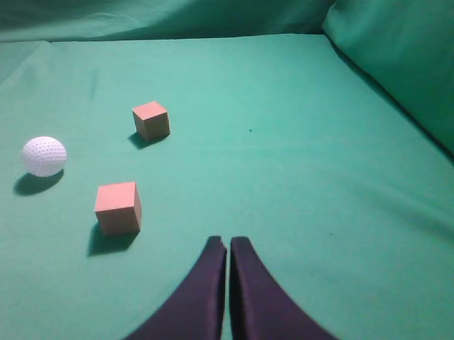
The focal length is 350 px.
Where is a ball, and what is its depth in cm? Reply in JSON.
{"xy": [44, 156], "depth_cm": 30.9}
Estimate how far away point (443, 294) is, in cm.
22.4
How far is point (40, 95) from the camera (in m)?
0.46
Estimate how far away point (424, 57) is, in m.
0.36
